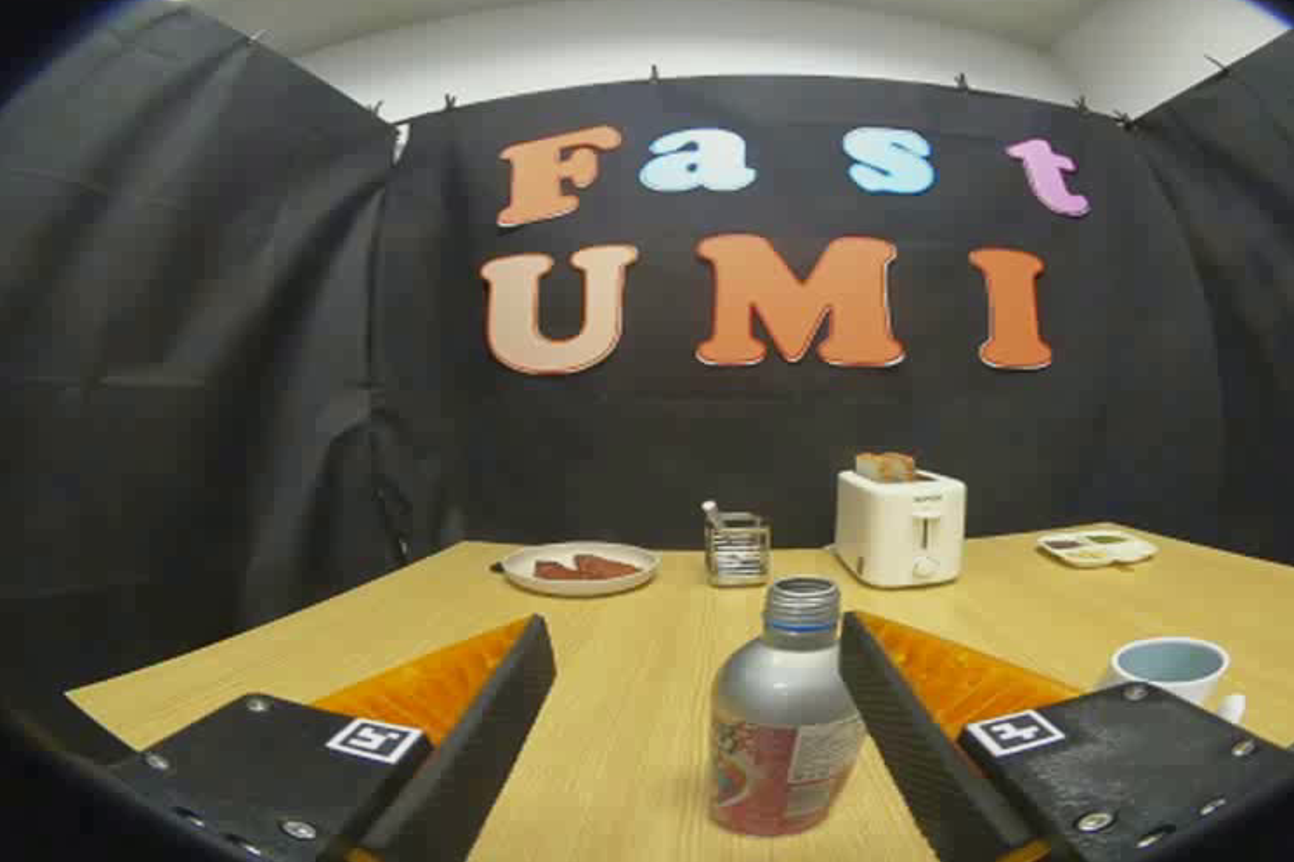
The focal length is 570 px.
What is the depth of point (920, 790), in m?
0.073
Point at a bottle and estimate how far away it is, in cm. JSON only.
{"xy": [781, 710], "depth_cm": 18.4}
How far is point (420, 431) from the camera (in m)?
0.881
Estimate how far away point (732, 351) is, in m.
0.827
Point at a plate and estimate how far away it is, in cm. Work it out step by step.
Pixel: (559, 554)
Edges: (500, 568), (654, 568)
Size in the image = 654 − 500 = 154 px
Real size ≈ 19.4 cm
Distance = focal length × real size ÷ size in the image = 570 × 19.4 ÷ 154 = 71.8 cm
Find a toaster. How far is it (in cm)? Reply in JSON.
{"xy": [897, 519], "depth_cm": 56.7}
